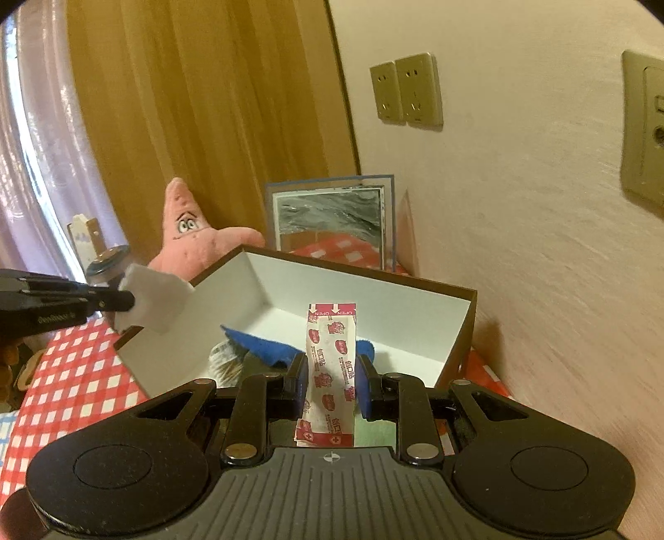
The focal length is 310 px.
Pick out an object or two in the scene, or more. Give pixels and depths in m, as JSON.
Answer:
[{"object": "red-and-white plaster strip", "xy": [331, 370], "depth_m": 0.140}, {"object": "red checked cloth", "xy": [83, 386], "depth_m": 0.417}]

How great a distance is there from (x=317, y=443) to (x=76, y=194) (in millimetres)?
1661

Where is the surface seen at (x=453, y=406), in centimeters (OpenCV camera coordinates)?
(3.5, 3.4, 8.0)

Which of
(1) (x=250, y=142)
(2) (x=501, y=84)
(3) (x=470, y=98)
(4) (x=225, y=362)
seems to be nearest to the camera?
(2) (x=501, y=84)

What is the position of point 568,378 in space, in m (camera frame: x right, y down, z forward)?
(0.205, 0.078, 0.202)

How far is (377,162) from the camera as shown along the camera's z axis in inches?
19.95

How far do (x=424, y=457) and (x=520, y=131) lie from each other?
0.243 m

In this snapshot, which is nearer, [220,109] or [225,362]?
[225,362]

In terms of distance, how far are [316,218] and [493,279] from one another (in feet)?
0.932

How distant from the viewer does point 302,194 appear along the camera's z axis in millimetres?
474

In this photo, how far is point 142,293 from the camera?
256mm

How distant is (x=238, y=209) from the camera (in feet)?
1.902

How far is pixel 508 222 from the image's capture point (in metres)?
0.244

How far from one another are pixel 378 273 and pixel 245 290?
0.238m

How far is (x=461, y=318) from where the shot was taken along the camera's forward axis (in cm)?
28.6

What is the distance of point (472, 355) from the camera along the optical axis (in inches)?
13.80

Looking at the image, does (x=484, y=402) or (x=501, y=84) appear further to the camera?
(x=501, y=84)

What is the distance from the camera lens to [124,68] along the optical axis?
14.28 inches
